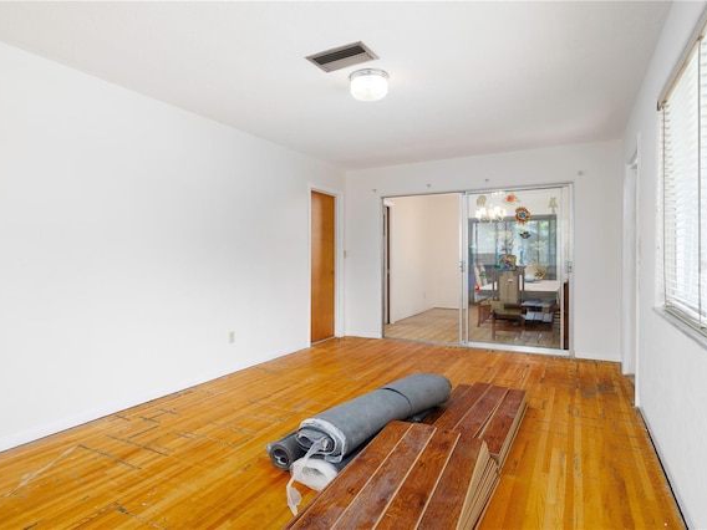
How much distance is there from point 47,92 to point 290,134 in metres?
2.28

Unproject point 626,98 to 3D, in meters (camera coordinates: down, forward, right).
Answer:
(-1.41, 3.59, 2.32)

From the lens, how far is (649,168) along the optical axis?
10.0ft

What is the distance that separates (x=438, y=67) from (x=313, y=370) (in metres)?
3.14

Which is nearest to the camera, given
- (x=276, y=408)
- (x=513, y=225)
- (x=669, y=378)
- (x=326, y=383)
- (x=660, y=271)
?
(x=669, y=378)

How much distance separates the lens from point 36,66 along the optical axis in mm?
2794

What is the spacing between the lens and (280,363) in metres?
4.76

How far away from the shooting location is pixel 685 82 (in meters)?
2.18

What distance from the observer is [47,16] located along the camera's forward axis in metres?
2.36

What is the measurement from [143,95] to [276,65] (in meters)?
1.34

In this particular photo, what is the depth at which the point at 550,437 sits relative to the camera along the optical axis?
111 inches

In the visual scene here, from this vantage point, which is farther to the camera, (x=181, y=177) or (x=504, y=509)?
(x=181, y=177)

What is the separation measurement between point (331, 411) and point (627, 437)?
2019 millimetres

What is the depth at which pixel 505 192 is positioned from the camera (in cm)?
542

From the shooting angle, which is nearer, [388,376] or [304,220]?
[388,376]

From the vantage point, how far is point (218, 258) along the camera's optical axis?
422cm

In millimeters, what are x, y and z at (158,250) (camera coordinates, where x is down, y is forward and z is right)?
(-125, 3615, -1709)

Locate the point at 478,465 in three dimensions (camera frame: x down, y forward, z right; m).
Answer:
(0.97, 2.01, 0.60)

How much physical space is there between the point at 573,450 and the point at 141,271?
3446mm

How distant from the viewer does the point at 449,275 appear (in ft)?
31.1

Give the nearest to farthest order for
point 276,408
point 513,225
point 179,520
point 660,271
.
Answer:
point 179,520 < point 660,271 < point 276,408 < point 513,225

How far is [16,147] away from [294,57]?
1.92m

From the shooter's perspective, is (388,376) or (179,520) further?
(388,376)
